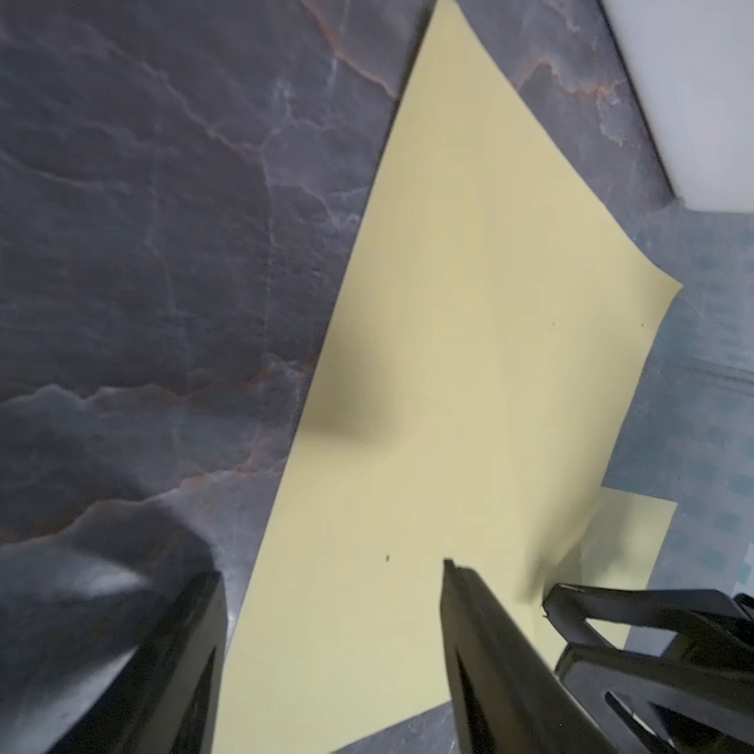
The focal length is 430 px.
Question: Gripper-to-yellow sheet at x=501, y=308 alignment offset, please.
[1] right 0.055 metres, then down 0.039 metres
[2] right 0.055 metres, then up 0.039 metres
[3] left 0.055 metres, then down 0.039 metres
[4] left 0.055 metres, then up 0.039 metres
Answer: 2

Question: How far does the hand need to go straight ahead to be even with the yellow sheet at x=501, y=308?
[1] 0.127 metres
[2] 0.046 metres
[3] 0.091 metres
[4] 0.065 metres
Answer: 4

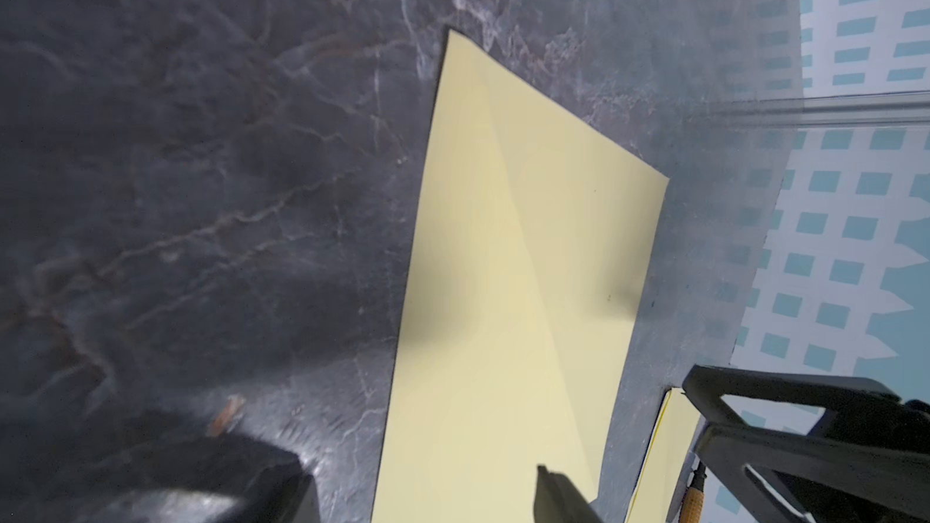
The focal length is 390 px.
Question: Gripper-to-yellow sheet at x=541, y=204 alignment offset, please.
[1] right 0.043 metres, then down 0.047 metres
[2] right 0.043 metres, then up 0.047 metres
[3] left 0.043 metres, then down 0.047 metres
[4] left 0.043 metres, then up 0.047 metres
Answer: 2

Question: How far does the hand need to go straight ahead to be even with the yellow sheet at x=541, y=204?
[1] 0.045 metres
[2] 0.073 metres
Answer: 2

